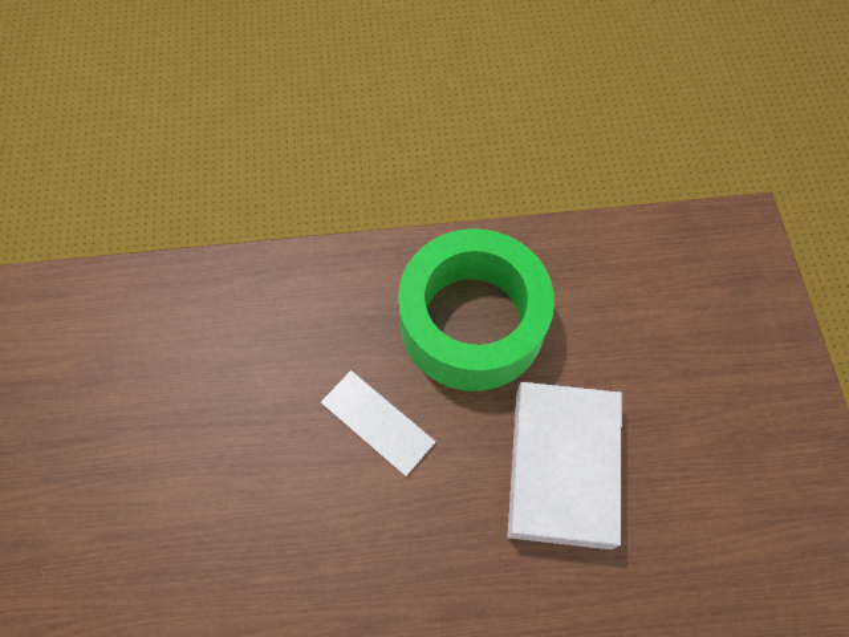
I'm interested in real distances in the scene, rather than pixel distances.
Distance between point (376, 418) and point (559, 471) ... 14cm
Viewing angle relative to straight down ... 23°
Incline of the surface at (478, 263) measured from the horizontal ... 90°
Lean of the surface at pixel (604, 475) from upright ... 90°
